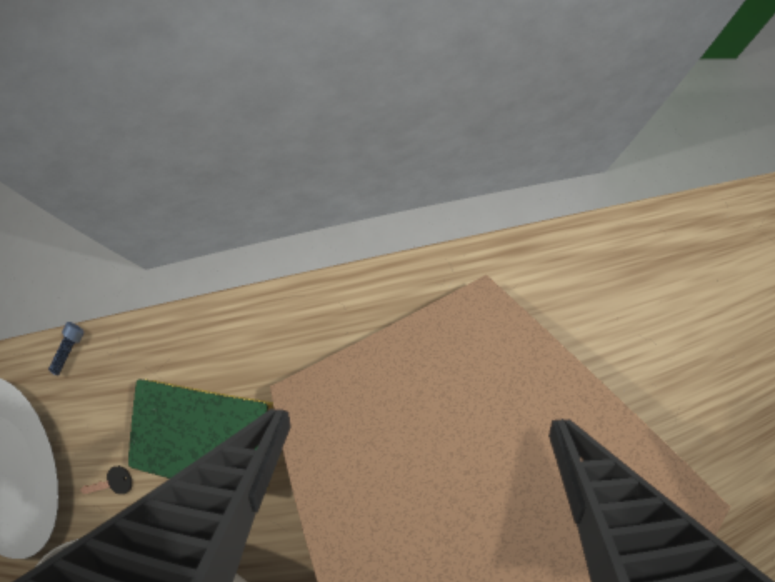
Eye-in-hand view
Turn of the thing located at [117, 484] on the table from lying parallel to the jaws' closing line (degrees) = 33
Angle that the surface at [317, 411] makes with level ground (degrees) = 45
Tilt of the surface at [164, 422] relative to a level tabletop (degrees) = 0
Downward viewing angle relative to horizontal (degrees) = 78
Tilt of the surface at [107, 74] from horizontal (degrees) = 90
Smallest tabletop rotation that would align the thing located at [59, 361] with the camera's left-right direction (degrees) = 61
